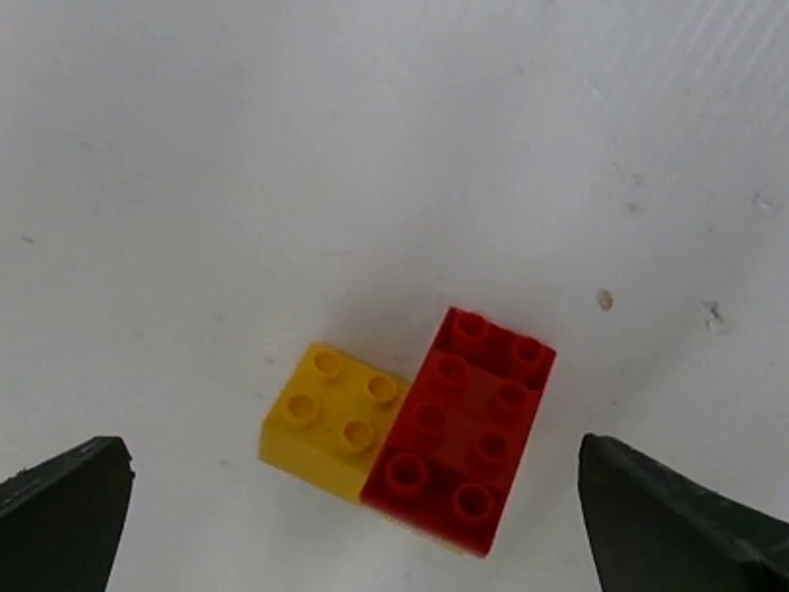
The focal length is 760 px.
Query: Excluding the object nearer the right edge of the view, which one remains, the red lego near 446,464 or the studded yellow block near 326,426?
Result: The studded yellow block.
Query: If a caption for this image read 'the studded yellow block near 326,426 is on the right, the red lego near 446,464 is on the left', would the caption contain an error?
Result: Yes.
